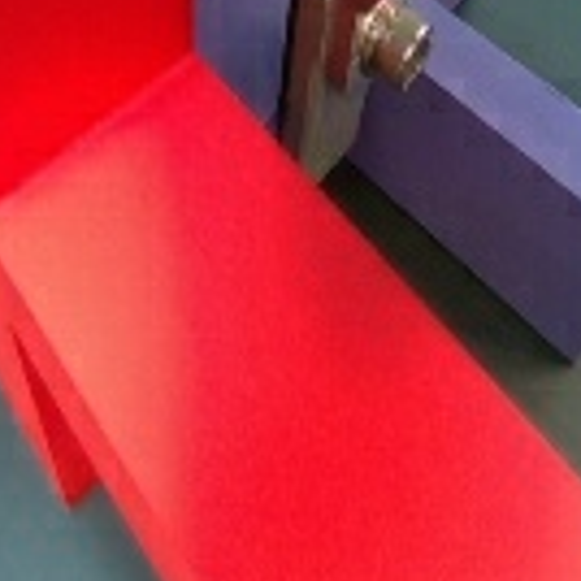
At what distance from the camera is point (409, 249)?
16.1 centimetres

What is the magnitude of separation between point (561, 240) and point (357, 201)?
1.74 inches

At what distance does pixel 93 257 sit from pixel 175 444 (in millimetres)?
17

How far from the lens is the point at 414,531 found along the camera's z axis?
0.196 feet

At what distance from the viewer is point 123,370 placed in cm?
6.2

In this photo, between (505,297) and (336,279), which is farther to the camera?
(505,297)

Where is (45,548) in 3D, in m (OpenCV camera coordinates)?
(-0.044, 0.035, 0.120)

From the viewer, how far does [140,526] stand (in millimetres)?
65

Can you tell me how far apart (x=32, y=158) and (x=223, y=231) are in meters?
0.021

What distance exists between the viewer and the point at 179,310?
65mm

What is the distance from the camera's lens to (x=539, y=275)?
158 mm

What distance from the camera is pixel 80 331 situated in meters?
0.063

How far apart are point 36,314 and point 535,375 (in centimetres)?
11.3

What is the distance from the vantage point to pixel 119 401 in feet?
0.200

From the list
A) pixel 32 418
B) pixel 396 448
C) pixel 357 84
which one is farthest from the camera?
pixel 357 84

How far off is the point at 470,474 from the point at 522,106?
0.103 metres

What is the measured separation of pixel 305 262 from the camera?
0.228ft

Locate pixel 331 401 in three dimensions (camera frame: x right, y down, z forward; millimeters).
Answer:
(4, 7, 64)

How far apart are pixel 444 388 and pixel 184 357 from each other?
0.079 feet

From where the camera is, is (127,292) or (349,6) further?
(349,6)

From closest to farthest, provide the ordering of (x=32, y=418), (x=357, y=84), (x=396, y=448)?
(x=396, y=448) → (x=32, y=418) → (x=357, y=84)

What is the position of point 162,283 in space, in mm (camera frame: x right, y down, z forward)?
(-13, 0, 66)
